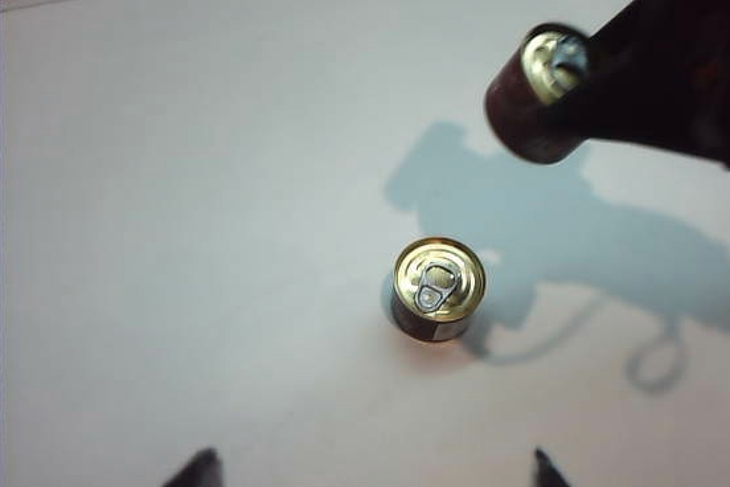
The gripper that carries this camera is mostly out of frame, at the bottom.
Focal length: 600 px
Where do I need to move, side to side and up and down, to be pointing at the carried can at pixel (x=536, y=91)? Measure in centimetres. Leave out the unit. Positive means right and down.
(5.2, -0.8)

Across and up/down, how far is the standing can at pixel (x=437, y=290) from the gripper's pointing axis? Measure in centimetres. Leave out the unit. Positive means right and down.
(1.0, 10.9)

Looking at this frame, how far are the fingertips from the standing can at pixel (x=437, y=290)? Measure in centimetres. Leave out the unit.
23.7

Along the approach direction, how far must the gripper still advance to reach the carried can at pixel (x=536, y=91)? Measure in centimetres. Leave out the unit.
18.9

